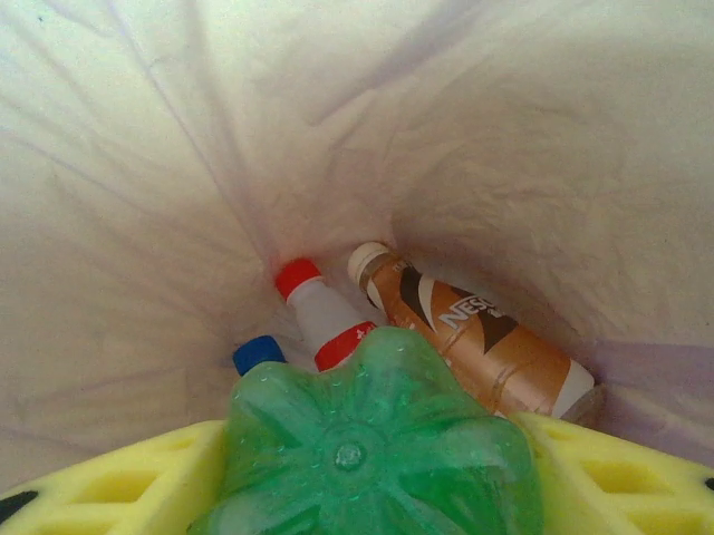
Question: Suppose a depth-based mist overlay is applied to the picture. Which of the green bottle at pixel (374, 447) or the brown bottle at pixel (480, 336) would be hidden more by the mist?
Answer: the brown bottle

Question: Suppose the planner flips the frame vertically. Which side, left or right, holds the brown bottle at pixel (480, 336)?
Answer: right

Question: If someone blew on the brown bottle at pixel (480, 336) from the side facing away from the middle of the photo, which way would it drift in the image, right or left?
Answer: left

